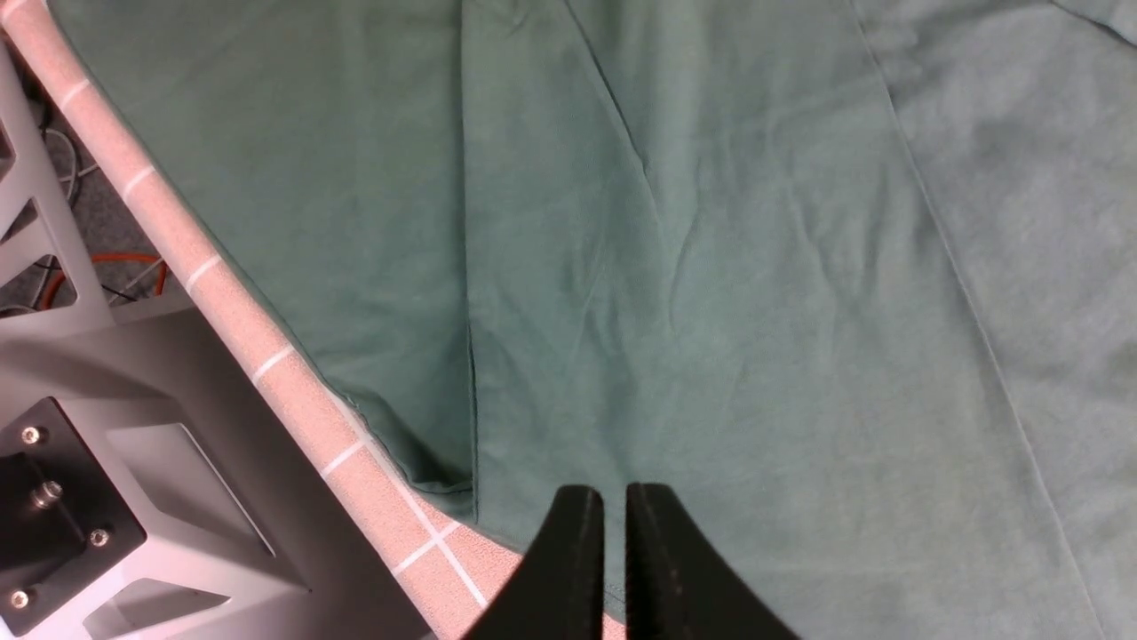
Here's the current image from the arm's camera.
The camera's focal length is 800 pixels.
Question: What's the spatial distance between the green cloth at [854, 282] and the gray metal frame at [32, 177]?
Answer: 44cm

